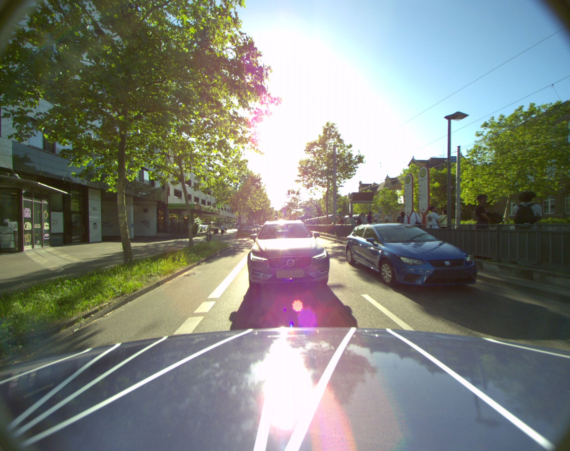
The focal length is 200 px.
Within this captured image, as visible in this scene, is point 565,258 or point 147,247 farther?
point 147,247

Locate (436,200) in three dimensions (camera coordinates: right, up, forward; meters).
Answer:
(32.37, 5.77, 43.01)

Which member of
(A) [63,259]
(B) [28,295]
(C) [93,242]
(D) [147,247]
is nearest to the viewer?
(B) [28,295]

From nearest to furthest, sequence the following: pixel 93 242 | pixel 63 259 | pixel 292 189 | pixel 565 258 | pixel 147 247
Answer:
pixel 565 258, pixel 63 259, pixel 147 247, pixel 93 242, pixel 292 189

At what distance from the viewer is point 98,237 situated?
1607 cm

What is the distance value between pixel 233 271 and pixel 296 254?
3.81 metres

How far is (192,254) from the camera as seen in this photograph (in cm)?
912

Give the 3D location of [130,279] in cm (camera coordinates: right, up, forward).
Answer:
(-388, -129, 499)

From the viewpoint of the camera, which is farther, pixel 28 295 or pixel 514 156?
pixel 514 156

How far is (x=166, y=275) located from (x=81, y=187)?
1536 cm

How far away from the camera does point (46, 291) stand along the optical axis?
14.3 ft

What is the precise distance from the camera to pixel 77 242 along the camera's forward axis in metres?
15.7

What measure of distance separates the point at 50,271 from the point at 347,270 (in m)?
10.5

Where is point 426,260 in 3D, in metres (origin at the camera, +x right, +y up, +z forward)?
(3.14, -0.72, 4.48)

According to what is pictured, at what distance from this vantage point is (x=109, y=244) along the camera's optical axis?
15.5m

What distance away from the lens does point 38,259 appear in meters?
9.07

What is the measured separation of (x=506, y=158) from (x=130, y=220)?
40.3m

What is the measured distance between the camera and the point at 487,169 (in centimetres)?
2469

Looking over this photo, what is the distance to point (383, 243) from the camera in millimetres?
6459

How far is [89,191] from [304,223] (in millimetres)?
30307

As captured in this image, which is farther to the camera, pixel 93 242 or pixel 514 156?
pixel 514 156

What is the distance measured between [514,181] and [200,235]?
37707 mm

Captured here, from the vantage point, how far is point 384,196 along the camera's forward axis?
49.6 meters
